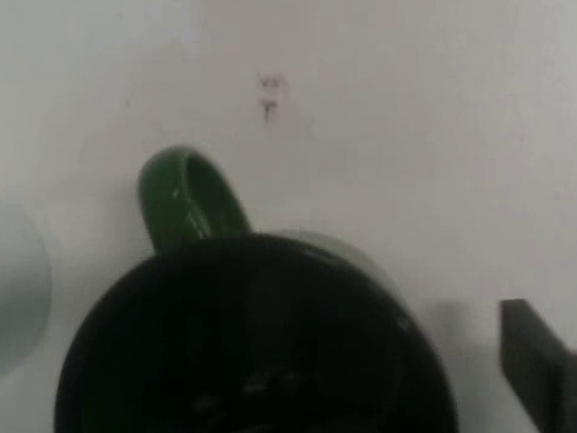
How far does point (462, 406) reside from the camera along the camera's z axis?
237 mm

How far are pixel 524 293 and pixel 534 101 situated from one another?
2.32 inches

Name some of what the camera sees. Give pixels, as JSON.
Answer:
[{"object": "green mug", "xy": [256, 355]}]

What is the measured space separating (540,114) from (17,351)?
0.18 m

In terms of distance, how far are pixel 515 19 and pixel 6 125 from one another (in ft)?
0.55

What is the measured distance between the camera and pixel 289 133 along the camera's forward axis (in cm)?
23.7

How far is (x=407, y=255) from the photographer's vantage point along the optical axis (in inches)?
9.25

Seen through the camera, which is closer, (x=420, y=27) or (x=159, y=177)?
(x=159, y=177)

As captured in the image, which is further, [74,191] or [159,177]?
[74,191]

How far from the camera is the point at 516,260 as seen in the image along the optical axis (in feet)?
0.76

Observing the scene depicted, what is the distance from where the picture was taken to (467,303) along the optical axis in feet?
0.77

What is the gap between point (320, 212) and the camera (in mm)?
237

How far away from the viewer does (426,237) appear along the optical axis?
23.4 cm

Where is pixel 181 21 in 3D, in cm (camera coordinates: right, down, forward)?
(-3.4, -6.3, 23.8)

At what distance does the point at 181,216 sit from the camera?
0.20m

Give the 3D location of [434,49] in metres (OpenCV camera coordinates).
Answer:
(0.045, -0.051, 0.229)

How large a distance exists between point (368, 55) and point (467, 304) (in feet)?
0.28

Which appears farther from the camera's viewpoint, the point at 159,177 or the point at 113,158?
the point at 113,158
